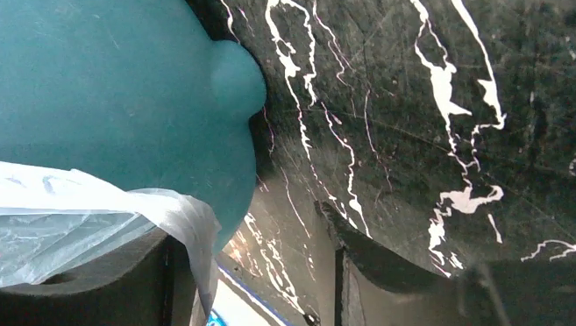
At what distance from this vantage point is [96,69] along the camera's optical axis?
0.410ft

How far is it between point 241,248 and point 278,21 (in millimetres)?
279

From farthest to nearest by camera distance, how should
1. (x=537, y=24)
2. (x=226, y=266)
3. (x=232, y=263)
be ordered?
(x=226, y=266) > (x=232, y=263) > (x=537, y=24)

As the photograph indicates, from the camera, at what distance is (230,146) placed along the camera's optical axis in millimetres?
168

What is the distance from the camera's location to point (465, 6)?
8.9 cm

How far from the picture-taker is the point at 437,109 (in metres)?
0.112

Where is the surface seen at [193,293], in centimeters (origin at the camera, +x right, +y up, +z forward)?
(-3.0, -4.1, 11.7)

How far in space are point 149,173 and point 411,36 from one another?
97mm

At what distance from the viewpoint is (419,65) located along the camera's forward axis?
107mm

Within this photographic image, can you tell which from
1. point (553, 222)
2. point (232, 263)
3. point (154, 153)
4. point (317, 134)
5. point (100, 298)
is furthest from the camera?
point (232, 263)

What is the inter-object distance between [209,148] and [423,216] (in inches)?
3.46

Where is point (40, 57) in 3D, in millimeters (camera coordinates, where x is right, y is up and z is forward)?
(-78, 33, 117)

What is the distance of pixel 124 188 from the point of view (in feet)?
0.427

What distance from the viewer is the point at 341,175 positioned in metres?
0.169

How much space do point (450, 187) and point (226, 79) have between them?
0.095m

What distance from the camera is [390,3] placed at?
0.103 m

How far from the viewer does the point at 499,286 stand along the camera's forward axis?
1.30 inches

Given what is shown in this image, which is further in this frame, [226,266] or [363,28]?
[226,266]

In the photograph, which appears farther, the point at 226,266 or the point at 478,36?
the point at 226,266

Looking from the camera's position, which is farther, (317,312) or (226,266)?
(226,266)

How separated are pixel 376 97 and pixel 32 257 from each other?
0.404 ft

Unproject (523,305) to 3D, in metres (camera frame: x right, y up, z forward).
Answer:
(0.020, -0.012, 0.032)
